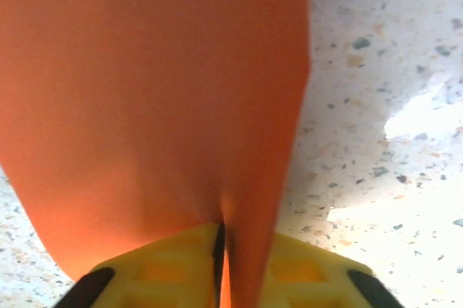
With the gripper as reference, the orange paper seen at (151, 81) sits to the left.
